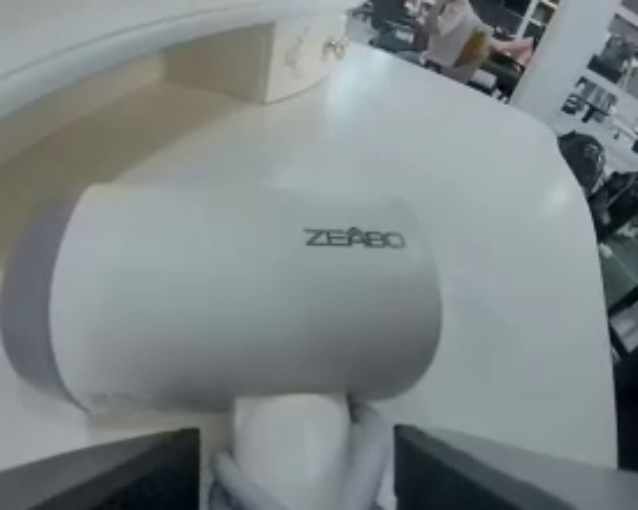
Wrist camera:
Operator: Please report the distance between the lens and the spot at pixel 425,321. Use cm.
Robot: Roughly 8.6 centimeters
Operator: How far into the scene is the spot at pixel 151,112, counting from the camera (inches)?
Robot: Roughly 9.8 inches
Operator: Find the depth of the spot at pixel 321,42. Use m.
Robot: Roughly 0.295 meters
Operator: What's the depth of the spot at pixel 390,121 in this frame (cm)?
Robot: Roughly 31.0 centimeters
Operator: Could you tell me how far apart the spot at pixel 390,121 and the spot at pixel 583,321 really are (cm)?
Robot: Roughly 22.7 centimeters
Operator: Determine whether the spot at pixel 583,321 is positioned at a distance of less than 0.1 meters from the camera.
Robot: Nope
